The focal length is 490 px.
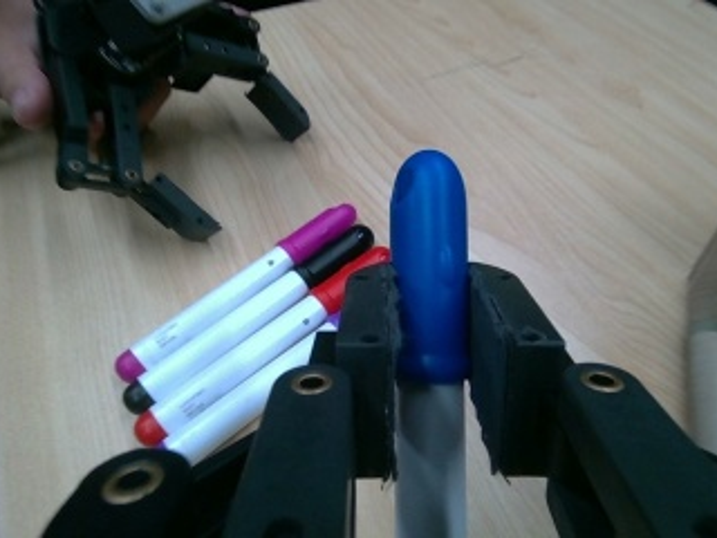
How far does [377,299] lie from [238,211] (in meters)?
0.207

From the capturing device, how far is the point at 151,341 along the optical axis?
8.41 inches

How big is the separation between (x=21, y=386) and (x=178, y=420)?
80 mm

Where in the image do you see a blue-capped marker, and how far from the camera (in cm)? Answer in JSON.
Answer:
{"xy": [429, 270], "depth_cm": 10.2}

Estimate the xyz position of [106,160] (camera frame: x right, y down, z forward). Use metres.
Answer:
(-0.119, -0.052, 0.238)

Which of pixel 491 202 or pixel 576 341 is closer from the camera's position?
pixel 576 341

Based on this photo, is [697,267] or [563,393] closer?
[563,393]

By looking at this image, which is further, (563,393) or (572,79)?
(572,79)

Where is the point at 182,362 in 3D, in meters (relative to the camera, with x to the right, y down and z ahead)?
(-0.073, 0.039, 0.209)

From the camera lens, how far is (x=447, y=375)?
0.094 metres

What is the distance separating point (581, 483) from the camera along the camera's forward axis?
6.6 centimetres

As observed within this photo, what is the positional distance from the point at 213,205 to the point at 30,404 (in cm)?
13.0

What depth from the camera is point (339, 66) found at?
14.65 inches

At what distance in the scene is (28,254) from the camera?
0.864 ft

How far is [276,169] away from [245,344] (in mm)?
128

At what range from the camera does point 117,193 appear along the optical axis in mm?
236

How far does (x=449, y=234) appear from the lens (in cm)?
10.6

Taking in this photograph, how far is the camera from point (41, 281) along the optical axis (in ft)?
0.828
